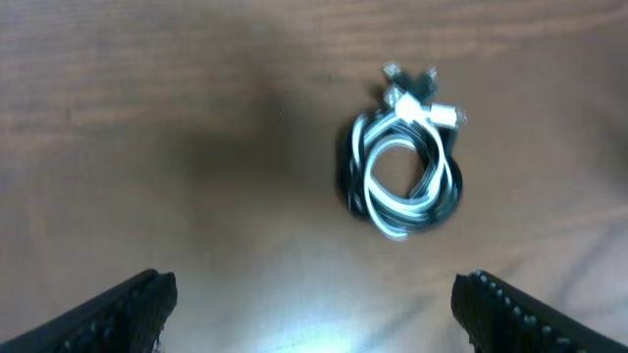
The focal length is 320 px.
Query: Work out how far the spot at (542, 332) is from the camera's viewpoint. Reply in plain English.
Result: The spot at (542, 332) sits about 6.6 cm away.
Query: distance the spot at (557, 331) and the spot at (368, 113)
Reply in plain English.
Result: Estimated: 21.2 cm.
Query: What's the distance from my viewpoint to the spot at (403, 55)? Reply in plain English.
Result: About 27.4 cm.
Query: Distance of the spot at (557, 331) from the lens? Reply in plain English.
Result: About 6.2 cm from the camera.
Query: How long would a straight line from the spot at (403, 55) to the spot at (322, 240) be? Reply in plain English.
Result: It's about 17.2 cm.
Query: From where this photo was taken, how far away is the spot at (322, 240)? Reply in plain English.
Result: It's about 23.2 cm away.
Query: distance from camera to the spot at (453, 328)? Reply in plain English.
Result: 23.3 cm or so.
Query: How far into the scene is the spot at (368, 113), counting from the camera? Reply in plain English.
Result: The depth is 25.7 cm.
